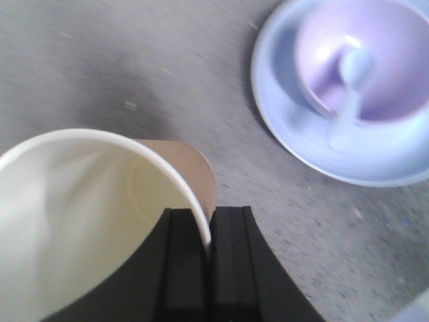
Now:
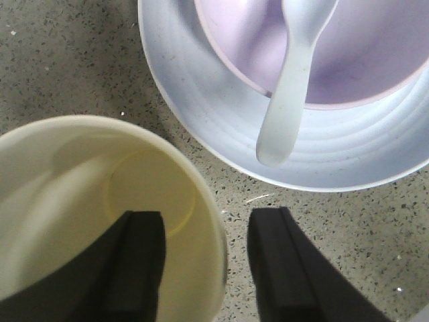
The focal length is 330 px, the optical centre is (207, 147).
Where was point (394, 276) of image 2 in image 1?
[414, 260]
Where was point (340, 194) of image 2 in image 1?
[375, 196]
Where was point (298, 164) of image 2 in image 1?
[348, 167]
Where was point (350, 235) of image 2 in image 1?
[382, 226]
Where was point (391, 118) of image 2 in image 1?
[410, 147]
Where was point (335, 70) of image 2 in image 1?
[374, 110]
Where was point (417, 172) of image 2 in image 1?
out of view
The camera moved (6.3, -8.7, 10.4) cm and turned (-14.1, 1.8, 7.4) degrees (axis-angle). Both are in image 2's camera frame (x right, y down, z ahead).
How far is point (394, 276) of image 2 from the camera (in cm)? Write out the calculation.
In image 1: (414, 260)
Lens distortion: small
Without the rotation = (414, 260) rotated by (14.1, -1.8, -7.4) degrees = (399, 149)
Disparity in y = 149 − 276 = -127 px
Pixels from centre = 149 − 147 = 2 px
Depth = (focal length × move down − pixels from centre × move ahead) ÷ disparity = (330 × (-8.7) − 2 × 10.4) ÷ (-127) = (-2871 − 20.8) ÷ (-127) = -2891.8 ÷ (-127) = 22.8 cm
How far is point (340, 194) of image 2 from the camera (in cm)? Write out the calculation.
In image 1: (375, 196)
Lens distortion: small
Without the rotation = (375, 196) rotated by (14.1, -1.8, -7.4) degrees = (362, 93)
Disparity in y = 93 − 194 = -101 px
Pixels from centre = 93 − 147 = -54 px
Depth = (focal length × move down − pixels from centre × move ahead) ÷ disparity = (330 × (-8.7) − (-54) × 10.4) ÷ (-101) = (-2871 − (-561.6)) ÷ (-101) = -2309.4 ÷ (-101) = 22.9 cm
